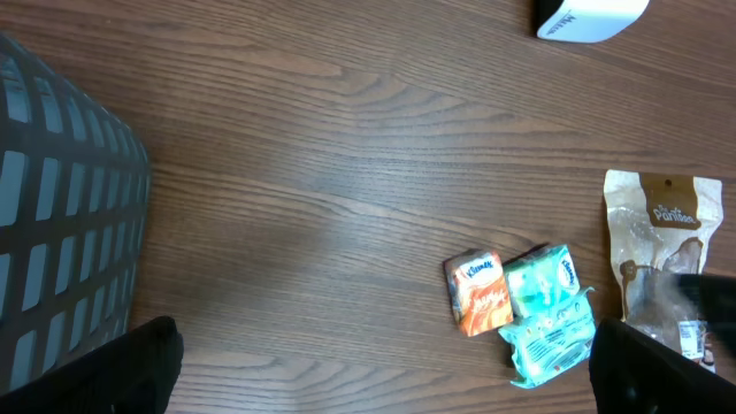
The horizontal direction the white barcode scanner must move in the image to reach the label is right.
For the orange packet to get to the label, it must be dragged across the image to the right.
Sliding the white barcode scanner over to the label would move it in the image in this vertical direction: down.
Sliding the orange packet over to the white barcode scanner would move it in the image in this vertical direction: up.
